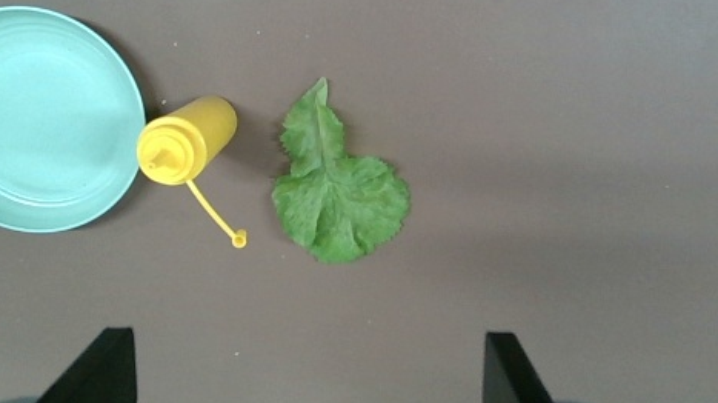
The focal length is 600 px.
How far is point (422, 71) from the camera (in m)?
0.536
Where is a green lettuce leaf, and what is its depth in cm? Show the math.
Location: (342, 203)
Opposite edges: (283, 127), (376, 246)
Apparent span = √((376 − 283)² + (246 − 127)²) = 151 px
Actual span ≈ 14.1 cm
Distance from the camera = focal length × actual span / apparent span = 600 × 14.1 / 151 = 56.0 cm
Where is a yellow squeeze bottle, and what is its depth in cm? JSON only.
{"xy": [177, 145], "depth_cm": 39.0}
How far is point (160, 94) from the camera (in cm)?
53.3
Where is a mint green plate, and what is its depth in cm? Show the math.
Location: (28, 114)
Opposite edges: (11, 227), (42, 10)
Apparent span = √((42 − 11)² + (227 − 10)²) = 219 px
Actual span ≈ 19.6 cm
Distance from the camera = focal length × actual span / apparent span = 600 × 19.6 / 219 = 53.7 cm
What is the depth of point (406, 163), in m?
0.552
